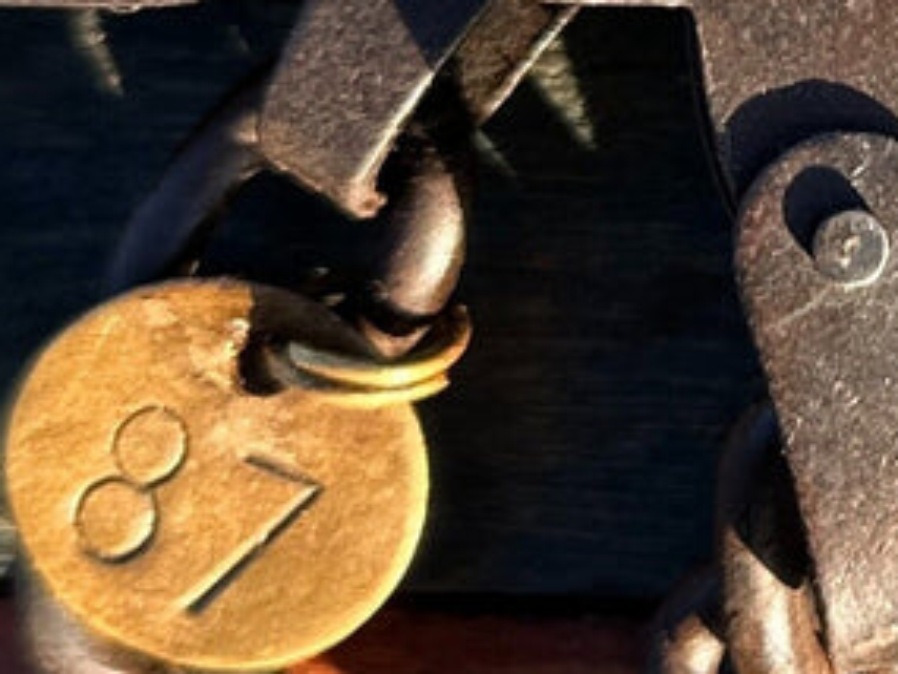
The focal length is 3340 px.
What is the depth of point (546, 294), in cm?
26.9
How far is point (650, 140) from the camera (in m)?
0.268
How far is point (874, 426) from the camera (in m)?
0.236
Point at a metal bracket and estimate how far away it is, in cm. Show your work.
Pixel: (864, 382)
Opposite edges: (839, 137), (896, 659)
Size in pixels = sqrt((896 - 839)**2 + (659 - 137)**2) = 525 px
True size ~ 3.7 cm
Distance from the camera = focal length * true size / size in pixels = 3340 * 3.7 / 525 = 23.5 cm
